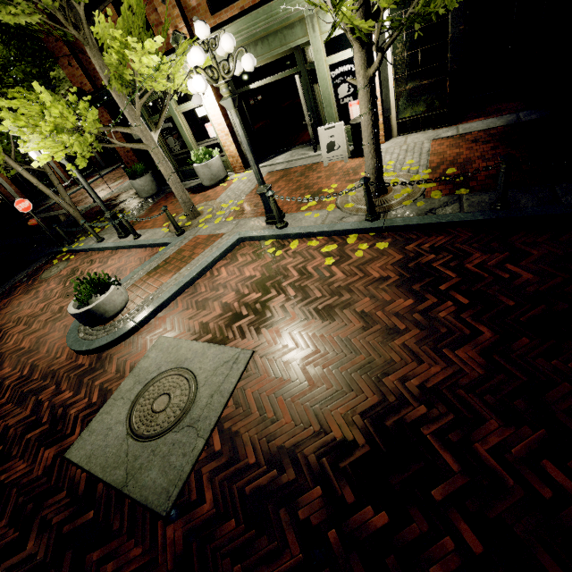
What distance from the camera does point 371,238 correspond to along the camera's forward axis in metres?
5.34

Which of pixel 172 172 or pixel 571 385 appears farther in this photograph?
pixel 172 172

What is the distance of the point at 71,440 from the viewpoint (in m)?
4.06

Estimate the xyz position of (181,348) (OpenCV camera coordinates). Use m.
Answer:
(-1.73, 1.03, 4.74)

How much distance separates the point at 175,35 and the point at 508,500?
11604mm

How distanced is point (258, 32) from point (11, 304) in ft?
35.1

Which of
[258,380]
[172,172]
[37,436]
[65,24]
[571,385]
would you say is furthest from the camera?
[172,172]

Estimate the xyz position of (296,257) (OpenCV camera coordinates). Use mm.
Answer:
(203, -557, 5660)

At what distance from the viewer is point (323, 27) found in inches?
283

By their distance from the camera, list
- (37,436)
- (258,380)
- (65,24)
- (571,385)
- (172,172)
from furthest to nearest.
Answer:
(172,172)
(65,24)
(37,436)
(258,380)
(571,385)

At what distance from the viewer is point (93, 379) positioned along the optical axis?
16.1 ft

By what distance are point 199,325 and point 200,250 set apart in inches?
101

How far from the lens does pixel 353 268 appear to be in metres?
4.86

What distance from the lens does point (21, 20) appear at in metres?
5.16

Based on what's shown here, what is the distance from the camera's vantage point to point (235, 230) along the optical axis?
7188 mm

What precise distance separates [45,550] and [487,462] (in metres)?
4.54

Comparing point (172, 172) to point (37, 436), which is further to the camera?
point (172, 172)

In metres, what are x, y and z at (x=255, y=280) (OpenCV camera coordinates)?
(-0.60, -0.11, 5.54)

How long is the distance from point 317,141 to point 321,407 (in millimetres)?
9367

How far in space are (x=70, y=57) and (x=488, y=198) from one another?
13.7 meters

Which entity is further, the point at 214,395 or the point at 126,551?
the point at 214,395

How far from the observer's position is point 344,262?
5070 mm

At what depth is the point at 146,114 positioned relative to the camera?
35.3ft
